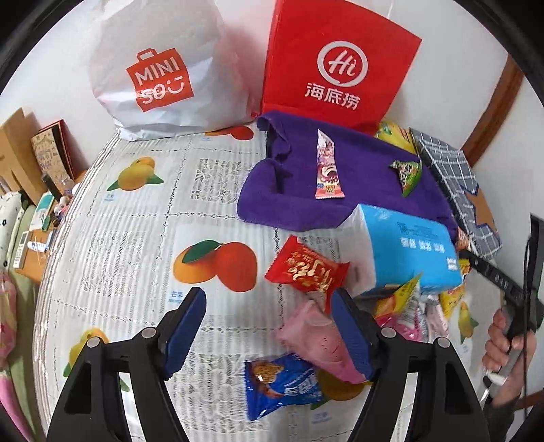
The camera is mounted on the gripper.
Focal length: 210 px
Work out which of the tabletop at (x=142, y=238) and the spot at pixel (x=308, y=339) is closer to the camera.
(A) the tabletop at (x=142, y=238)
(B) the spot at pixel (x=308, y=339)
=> B
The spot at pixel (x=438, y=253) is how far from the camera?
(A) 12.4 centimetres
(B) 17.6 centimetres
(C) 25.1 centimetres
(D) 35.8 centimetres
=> B
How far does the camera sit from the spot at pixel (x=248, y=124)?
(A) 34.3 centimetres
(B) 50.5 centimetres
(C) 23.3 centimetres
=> A
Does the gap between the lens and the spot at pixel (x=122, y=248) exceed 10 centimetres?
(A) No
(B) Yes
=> B
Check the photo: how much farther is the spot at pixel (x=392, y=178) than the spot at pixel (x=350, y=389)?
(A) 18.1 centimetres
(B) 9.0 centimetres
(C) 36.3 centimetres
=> A
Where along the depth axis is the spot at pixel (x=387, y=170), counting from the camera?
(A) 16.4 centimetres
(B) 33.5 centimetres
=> B
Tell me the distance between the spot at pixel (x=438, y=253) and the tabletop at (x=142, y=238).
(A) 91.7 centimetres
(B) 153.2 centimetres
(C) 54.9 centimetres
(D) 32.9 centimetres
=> D
